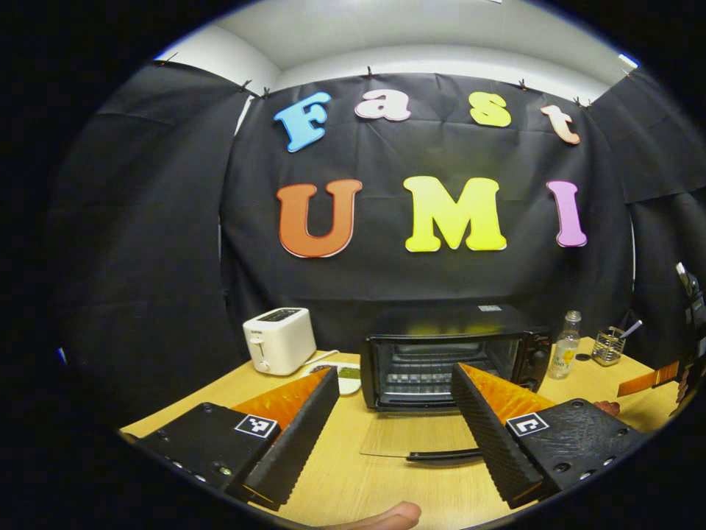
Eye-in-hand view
* **estimated depth of point column 464, row 405 (cm):** 9.8
* **depth separation point column 248, row 327 to point column 534, row 260 (cm):** 9.5
* **point column 271, row 158 z-depth (cm):** 81.7
* **point column 536, row 406 depth (cm):** 6.2
* **measured depth of point column 290, row 190 (cm):** 79.8
* **point column 225, row 389 depth (cm):** 43.0
